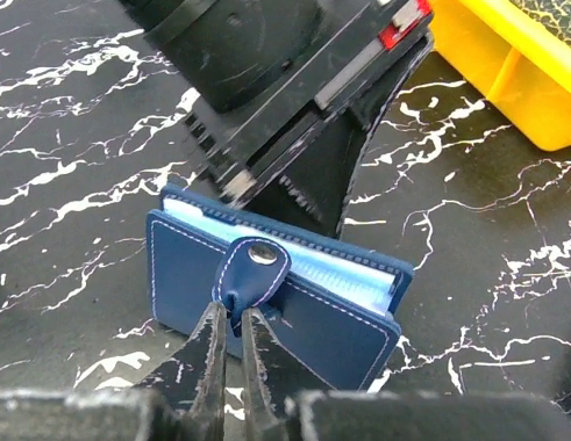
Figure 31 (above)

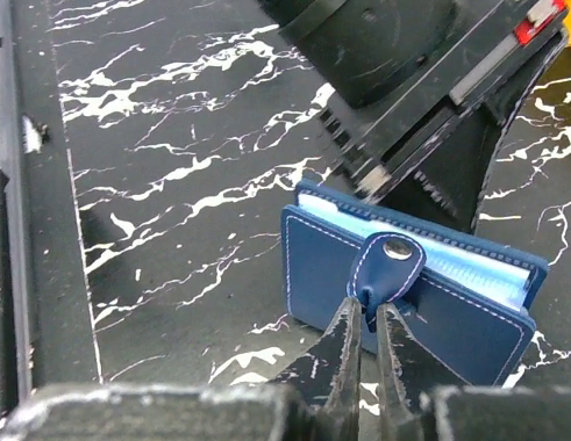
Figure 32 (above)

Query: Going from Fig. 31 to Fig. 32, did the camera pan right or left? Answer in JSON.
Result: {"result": "left"}
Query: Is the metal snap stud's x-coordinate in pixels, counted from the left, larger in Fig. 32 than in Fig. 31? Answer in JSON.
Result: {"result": "yes"}
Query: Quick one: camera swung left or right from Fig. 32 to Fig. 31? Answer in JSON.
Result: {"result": "right"}
